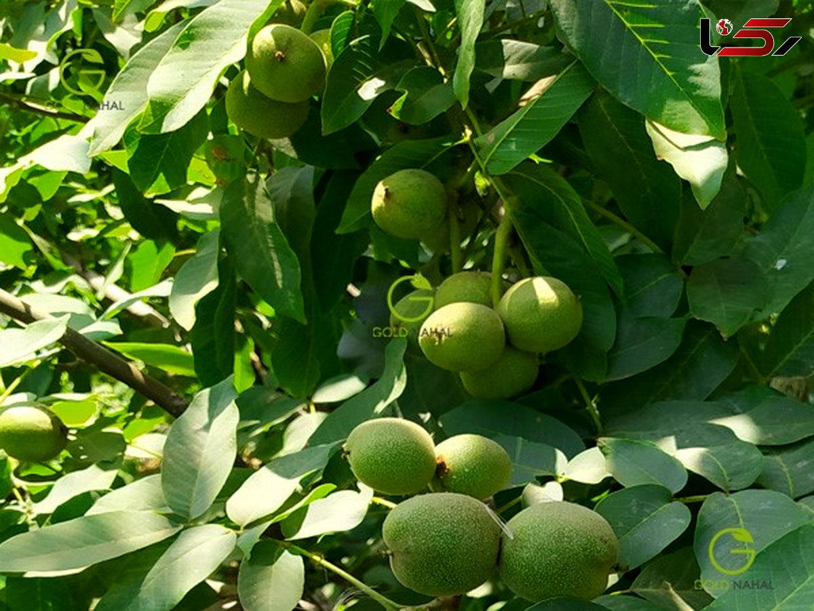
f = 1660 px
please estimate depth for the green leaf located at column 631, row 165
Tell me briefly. Maybe 86.3 cm.
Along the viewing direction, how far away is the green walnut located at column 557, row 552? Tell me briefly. Roughly 70.3 cm.
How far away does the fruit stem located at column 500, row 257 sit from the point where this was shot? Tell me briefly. Approximately 87.7 cm.
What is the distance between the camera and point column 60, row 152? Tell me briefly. Somewhere near 96.4 cm.
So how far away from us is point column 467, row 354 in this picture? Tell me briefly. 82.1 cm or so.
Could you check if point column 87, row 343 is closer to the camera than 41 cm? Nope
